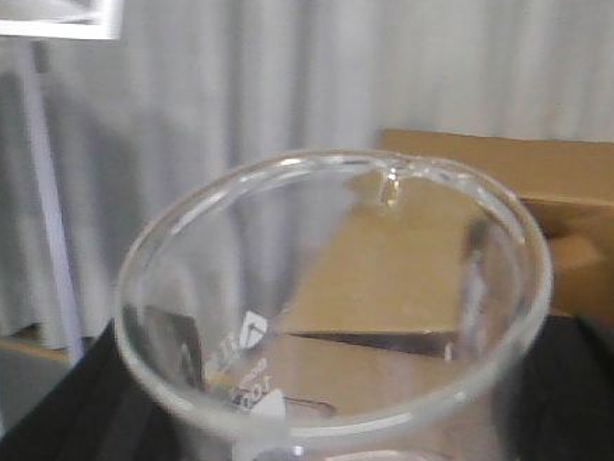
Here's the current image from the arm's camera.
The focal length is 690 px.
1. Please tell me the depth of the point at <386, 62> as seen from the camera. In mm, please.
I'd say 1256 millimeters.
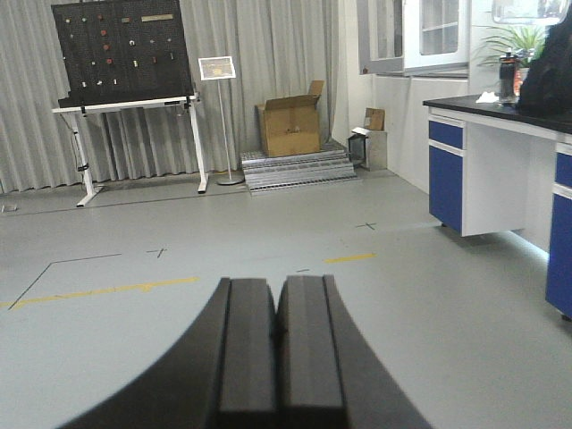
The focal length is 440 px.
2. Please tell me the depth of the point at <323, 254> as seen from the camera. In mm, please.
I'd say 2421 millimeters.
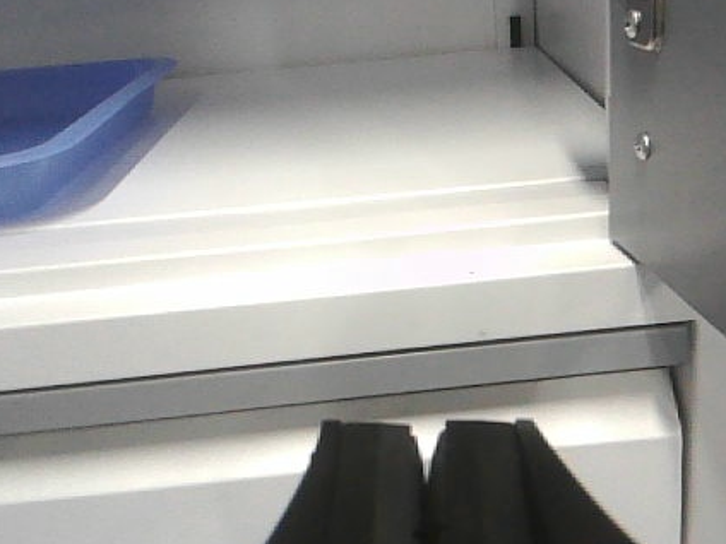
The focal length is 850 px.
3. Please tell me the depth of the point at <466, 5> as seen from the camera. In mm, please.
I'd say 669 millimeters.
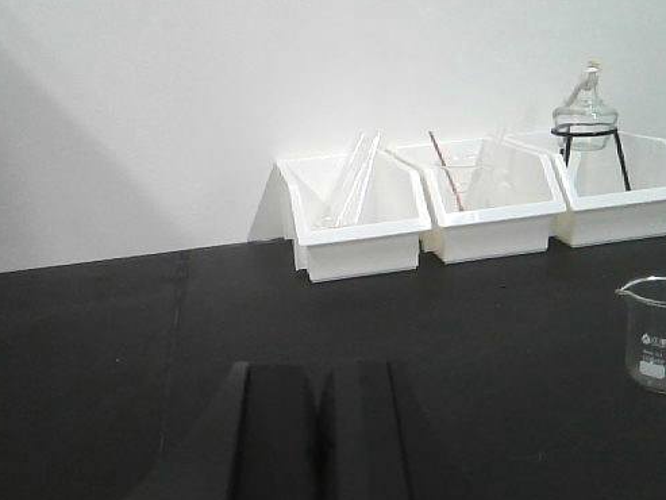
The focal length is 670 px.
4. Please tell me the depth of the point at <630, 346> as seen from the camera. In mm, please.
I'd say 512 millimeters.
